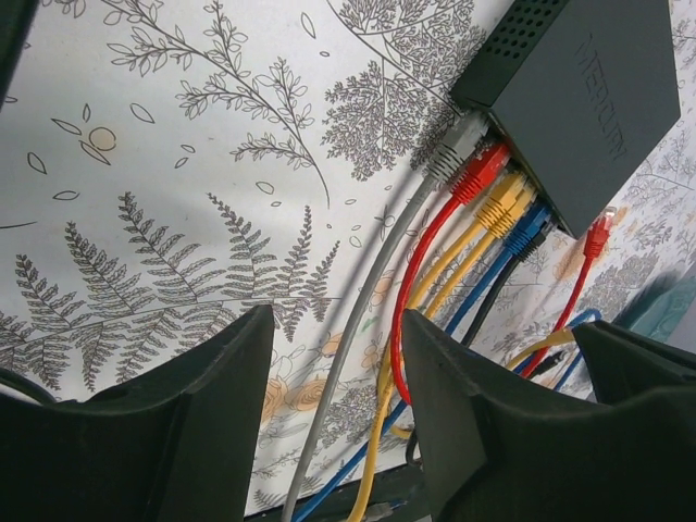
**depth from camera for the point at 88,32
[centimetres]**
11.4 cm

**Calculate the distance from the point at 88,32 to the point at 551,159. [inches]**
8.1 in

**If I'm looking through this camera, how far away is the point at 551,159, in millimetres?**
217 mm

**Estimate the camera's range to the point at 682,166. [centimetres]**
38.2 cm

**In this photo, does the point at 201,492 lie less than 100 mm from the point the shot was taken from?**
Yes

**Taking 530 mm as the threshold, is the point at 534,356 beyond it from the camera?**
No

